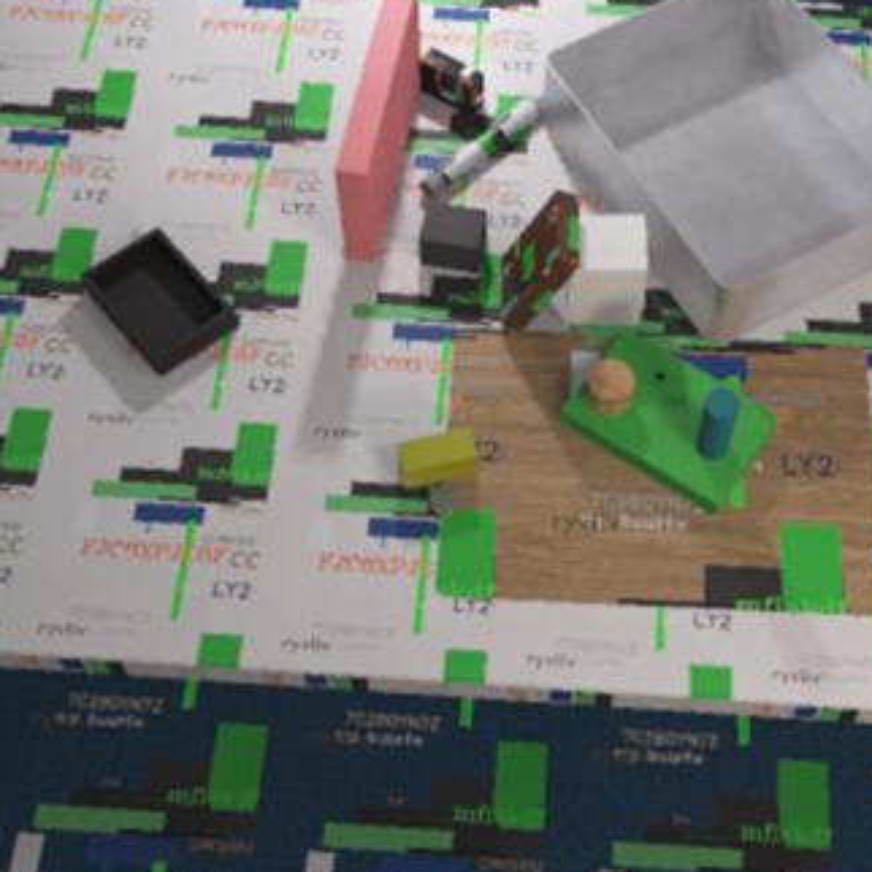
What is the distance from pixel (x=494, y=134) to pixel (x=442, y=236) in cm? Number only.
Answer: 13
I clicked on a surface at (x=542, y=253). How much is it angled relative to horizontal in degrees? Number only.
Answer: 65
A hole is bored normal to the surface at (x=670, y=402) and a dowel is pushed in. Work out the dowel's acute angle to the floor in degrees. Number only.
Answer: 90
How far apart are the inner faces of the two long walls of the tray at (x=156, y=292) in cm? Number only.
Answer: 6
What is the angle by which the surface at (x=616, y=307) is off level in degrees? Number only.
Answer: 90
